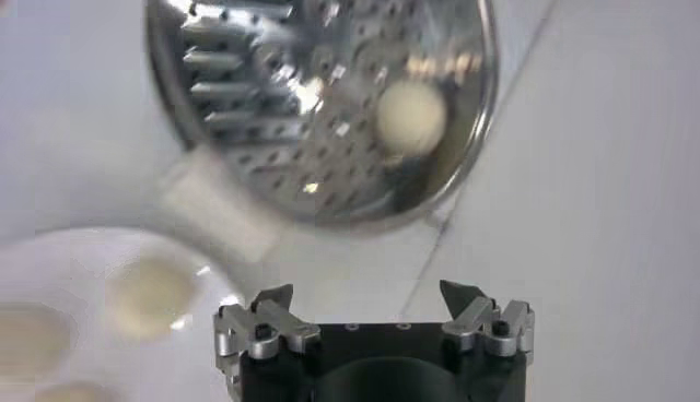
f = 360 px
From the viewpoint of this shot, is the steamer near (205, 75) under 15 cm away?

no

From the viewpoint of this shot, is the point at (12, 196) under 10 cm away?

no

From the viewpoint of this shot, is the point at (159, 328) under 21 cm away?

no

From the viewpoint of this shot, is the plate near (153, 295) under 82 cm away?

yes

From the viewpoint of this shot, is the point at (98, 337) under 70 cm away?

yes

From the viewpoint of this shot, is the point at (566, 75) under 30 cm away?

no

